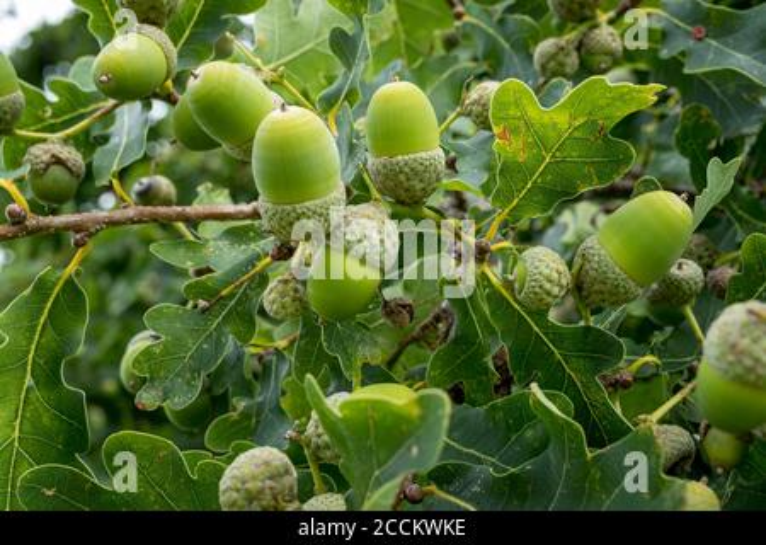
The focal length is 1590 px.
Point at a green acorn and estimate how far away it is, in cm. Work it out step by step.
Location: (297, 171)
Edge pixels: (291, 106), (291, 239)
Apparent span = 239 - 106 = 133 px
Physical span ~ 2.8 cm
Distance from the camera = focal length * physical span / apparent span = 1590 * 2.8 / 133 = 33.5 cm
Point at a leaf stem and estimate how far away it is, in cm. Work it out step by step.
Location: (74, 128)
Edge pixels: (12, 135), (121, 104)
Apparent span = sqrt((121 - 12)**2 + (135 - 104)**2) = 113 px
Physical span ~ 2.9 cm
Distance from the camera = focal length * physical span / apparent span = 1590 * 2.9 / 113 = 40.8 cm
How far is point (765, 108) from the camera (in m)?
0.442
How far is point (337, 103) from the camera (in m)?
0.384
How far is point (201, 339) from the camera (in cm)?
39.2
